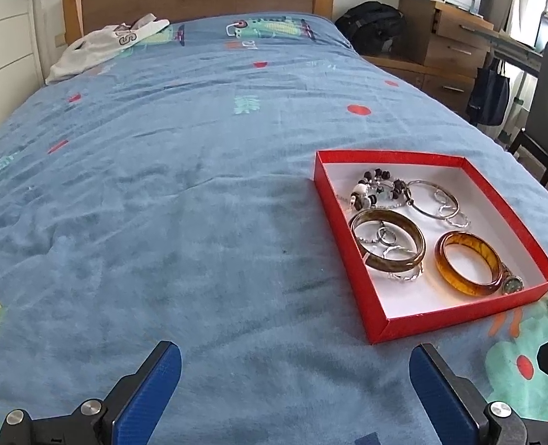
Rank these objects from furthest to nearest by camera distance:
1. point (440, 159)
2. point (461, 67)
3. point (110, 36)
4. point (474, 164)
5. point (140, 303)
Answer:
point (461, 67), point (110, 36), point (474, 164), point (440, 159), point (140, 303)

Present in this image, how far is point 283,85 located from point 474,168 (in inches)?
16.91

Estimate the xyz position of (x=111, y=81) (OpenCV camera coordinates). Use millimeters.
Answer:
(-488, -436, 747)

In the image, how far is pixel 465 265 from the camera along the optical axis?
0.247 metres

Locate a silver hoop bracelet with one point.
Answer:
(436, 199)

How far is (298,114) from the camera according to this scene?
1.569 ft

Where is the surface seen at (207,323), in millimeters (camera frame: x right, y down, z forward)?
(-49, 72, 206)

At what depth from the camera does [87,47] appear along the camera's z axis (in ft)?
3.448

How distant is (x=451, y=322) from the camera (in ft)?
0.619

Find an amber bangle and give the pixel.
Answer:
[468, 264]

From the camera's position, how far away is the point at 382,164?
0.334 meters

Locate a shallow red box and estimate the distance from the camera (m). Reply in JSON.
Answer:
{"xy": [450, 316], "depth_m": 0.182}

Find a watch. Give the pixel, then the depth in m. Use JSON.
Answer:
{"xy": [511, 282], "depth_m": 0.217}

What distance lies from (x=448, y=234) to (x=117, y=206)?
34.8 centimetres

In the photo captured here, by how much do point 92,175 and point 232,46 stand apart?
88.8 centimetres

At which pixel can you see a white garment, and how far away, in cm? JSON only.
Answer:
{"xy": [107, 46], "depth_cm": 104.2}

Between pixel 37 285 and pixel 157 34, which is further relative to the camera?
pixel 157 34

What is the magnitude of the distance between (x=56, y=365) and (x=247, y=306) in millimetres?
170

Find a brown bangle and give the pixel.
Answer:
(389, 238)

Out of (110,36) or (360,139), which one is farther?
(110,36)

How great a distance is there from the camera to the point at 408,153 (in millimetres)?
327

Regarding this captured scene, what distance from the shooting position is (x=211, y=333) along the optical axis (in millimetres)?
200

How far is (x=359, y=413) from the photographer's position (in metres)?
0.159
